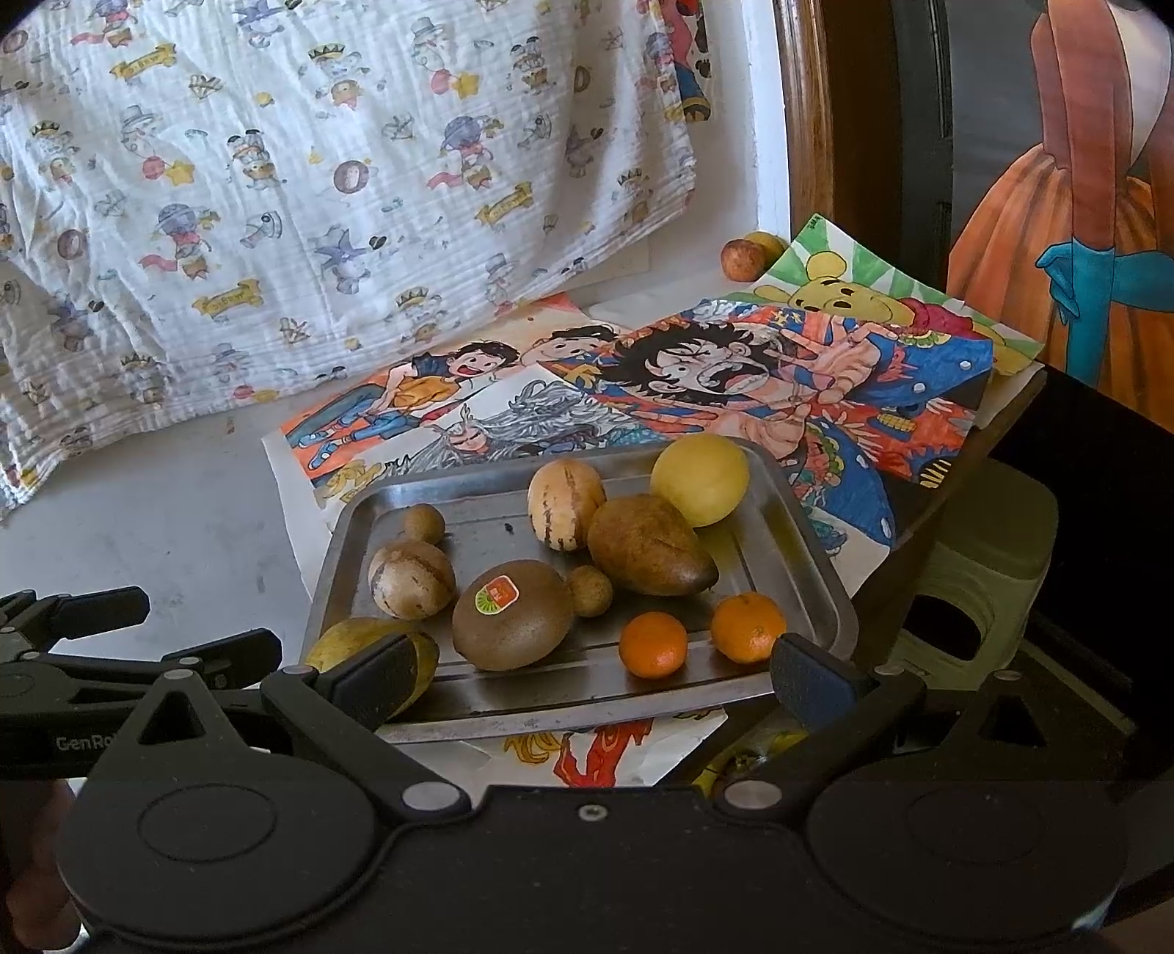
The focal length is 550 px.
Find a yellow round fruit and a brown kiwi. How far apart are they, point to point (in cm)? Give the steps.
Yellow round fruit: pixel (699, 479), depth ~ 31.3 cm
Brown kiwi: pixel (512, 615), depth ~ 25.3 cm
Gap across the image ~ 11.9 cm
Depth gap = 31.3 - 25.3 = 6.0 cm
Distance = sqrt(gap across the image**2 + depth gap**2) = sqrt(11.9**2 + 6.0**2) = 13.3 cm
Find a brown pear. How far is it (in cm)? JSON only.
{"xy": [650, 545], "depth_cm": 28.1}
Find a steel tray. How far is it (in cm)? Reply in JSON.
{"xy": [808, 544], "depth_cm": 29.8}
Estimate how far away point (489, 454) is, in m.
0.439
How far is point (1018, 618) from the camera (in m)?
0.629
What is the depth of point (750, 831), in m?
0.050
